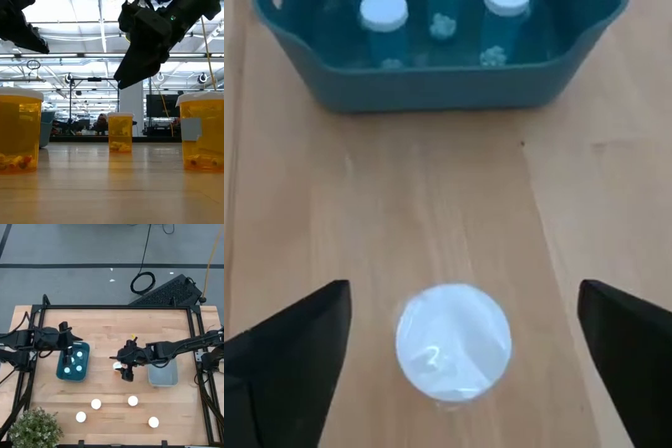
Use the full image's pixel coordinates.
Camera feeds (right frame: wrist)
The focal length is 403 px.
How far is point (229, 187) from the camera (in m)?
0.256
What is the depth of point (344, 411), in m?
0.204
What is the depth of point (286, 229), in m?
0.244
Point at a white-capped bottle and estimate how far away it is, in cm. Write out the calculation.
Location: (453, 345)
Edges: (453, 283), (453, 402)
Apparent span = 402 - 283 = 119 px
Actual span: about 4.4 cm
Depth = focal length * actual span / apparent span = 403 * 4.4 / 119 = 14.9 cm
